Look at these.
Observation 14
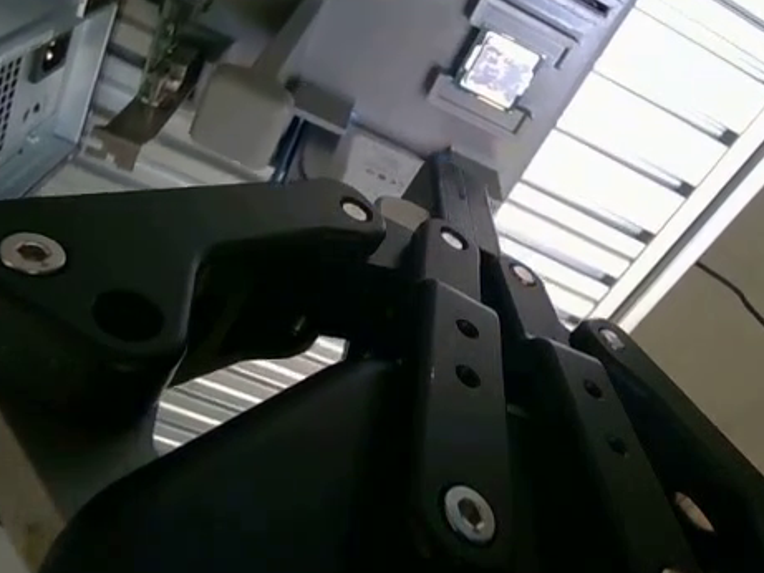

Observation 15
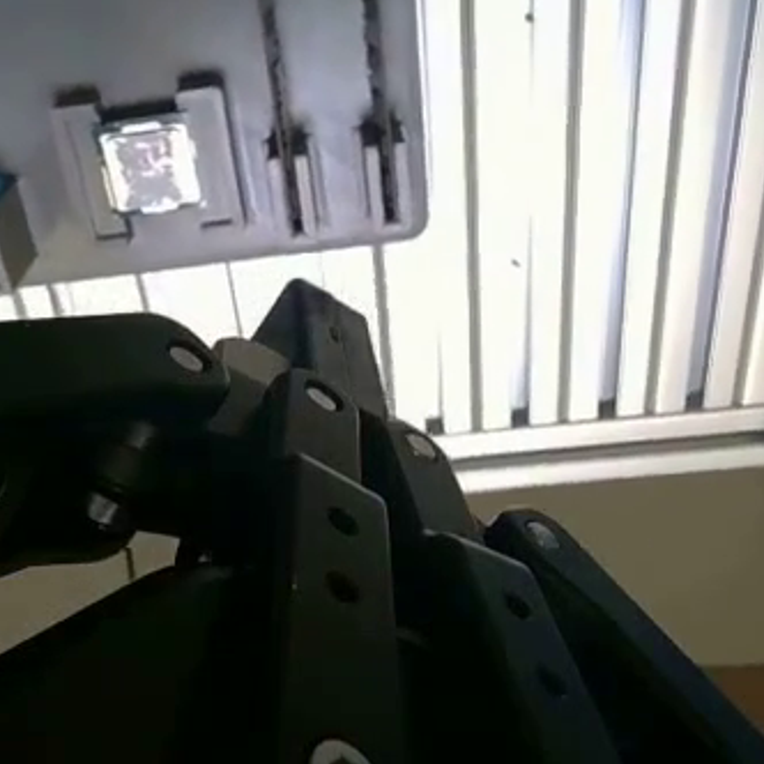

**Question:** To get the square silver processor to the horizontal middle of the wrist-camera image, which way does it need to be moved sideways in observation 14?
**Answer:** left

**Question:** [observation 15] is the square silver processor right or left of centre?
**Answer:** left

